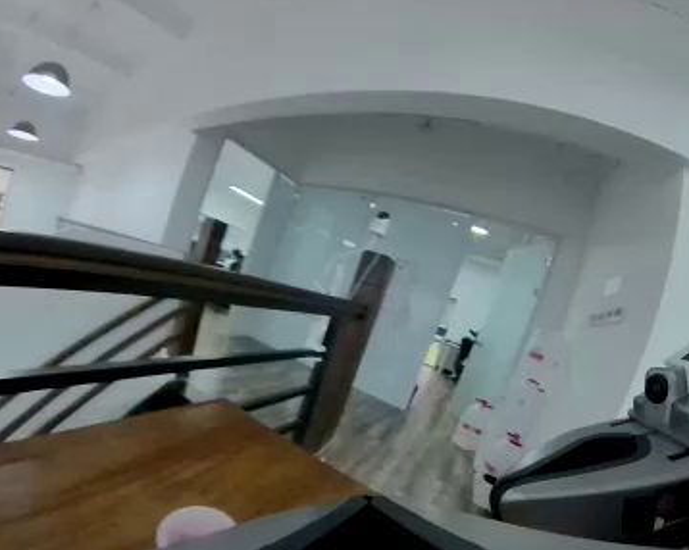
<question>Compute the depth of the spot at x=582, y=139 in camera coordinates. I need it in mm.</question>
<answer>1169 mm</answer>
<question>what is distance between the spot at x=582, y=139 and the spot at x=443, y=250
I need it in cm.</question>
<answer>209.5 cm</answer>
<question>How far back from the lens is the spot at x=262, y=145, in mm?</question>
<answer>3549 mm</answer>
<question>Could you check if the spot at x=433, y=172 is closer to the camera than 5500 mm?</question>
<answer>yes</answer>
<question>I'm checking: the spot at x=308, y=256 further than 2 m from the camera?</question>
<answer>yes</answer>
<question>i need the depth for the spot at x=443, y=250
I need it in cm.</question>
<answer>322.0 cm</answer>
